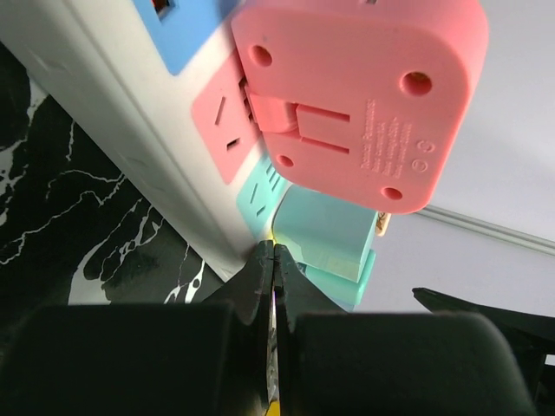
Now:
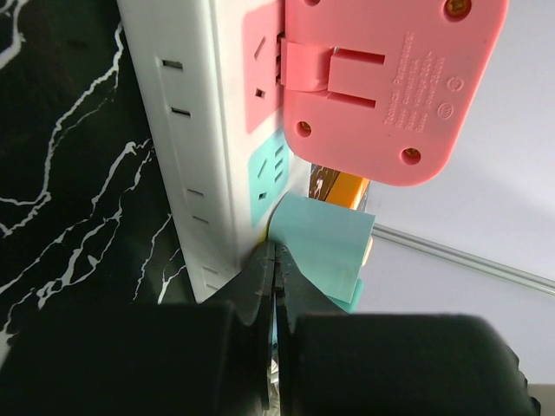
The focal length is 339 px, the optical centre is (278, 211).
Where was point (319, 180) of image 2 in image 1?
hidden
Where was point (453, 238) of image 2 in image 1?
[473, 208]
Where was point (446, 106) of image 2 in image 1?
moved
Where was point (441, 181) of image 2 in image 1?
[461, 151]
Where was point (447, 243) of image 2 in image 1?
[466, 212]
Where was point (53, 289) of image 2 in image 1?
[129, 248]
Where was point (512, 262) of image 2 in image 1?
[533, 230]
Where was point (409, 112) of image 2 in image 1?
moved
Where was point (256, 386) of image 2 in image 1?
on the gripper
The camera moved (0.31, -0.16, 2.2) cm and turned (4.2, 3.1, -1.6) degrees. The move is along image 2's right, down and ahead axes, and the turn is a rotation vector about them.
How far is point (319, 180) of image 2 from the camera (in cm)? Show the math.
Same point in image 1: hidden, so can't triangulate
Estimated depth: about 33.8 cm
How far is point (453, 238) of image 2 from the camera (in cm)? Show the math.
Same point in image 1: (473, 208)
Lens distortion: small
Corrected for the turn = (473, 208) rotated by (-4.2, -3.1, 1.6) degrees = (449, 238)
Disparity in x = 449 - 453 = -4 px, too small to triangulate
Estimated depth: about 87.7 cm
